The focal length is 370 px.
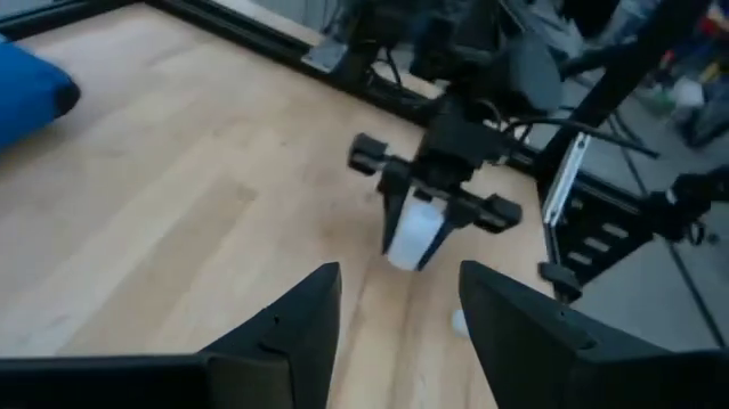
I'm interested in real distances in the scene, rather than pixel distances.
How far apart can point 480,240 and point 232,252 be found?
0.310m

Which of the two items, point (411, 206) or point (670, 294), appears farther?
point (670, 294)

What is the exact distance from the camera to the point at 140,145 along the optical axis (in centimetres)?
40.5

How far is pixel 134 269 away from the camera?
309 mm

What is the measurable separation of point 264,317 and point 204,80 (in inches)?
21.15

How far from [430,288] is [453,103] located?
0.644 feet

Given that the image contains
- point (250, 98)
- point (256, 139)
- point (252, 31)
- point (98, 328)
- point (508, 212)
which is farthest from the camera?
point (252, 31)

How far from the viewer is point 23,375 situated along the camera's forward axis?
0.034 meters

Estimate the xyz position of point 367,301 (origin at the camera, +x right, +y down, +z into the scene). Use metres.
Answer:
(0.003, 0.096, 0.364)

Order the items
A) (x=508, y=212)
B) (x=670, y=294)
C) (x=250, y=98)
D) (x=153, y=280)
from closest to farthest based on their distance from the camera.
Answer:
(x=153, y=280)
(x=508, y=212)
(x=250, y=98)
(x=670, y=294)

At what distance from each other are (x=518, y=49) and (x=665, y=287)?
7.709 ft

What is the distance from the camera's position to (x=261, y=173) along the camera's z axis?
0.436 m

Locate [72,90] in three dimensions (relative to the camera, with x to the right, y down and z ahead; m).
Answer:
(-0.287, -0.112, 0.362)

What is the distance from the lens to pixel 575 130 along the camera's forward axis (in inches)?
22.61

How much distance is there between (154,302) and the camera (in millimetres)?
296

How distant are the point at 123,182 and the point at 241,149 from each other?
13.3cm

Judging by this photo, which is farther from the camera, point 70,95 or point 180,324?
point 70,95

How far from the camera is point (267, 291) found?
0.336m

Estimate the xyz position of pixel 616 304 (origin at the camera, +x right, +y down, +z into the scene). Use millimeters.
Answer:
(1228, 490, 1768)

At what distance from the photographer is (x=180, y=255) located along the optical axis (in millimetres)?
331

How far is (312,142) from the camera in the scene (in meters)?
0.508

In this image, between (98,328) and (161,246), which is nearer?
(98,328)

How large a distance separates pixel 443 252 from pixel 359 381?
195 mm
